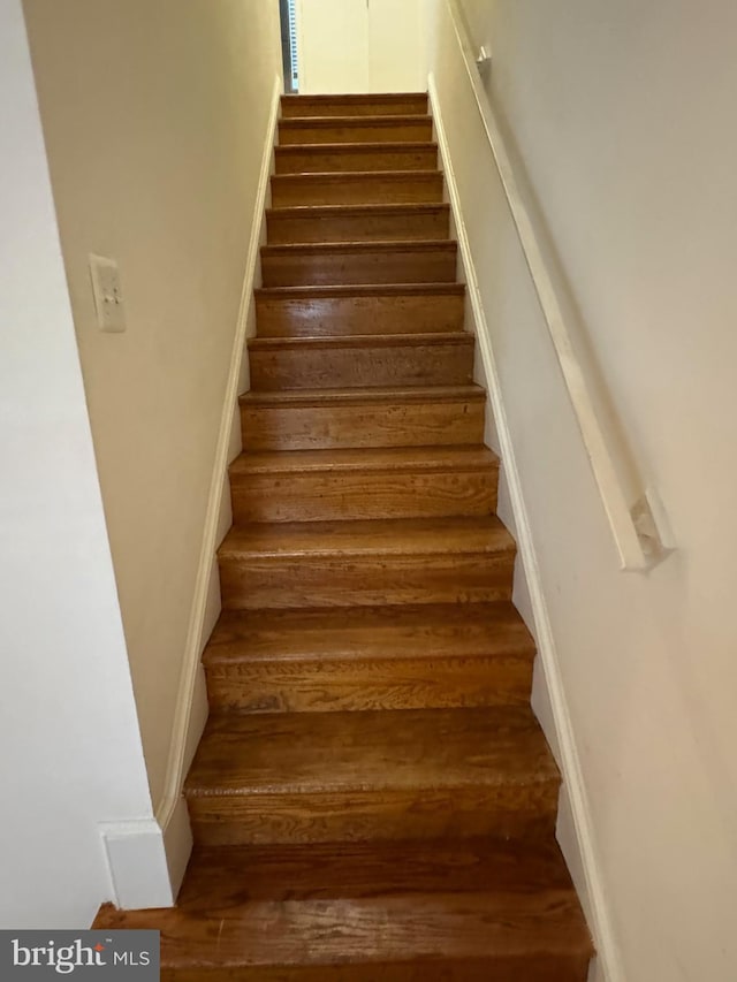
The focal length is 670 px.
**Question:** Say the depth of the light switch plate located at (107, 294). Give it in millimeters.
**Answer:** approximately 1048 mm

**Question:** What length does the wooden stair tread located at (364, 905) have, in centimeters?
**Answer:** approximately 88.2 cm

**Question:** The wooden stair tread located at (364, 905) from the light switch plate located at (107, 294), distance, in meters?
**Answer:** approximately 1.176 m

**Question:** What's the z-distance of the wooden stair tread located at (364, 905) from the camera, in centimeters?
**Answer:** approximately 125.5 cm

